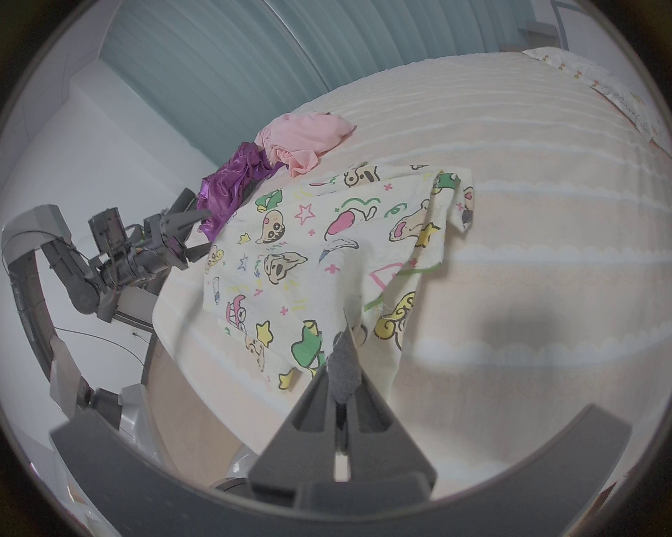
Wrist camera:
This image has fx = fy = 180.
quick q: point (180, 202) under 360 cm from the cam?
yep
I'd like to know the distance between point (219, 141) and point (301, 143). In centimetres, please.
roughly 198.8 cm
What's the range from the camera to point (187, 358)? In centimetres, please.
24.4 cm or so.
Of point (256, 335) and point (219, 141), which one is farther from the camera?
Point (219, 141) is deeper.
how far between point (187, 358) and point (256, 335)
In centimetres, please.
Around 24.6 cm.
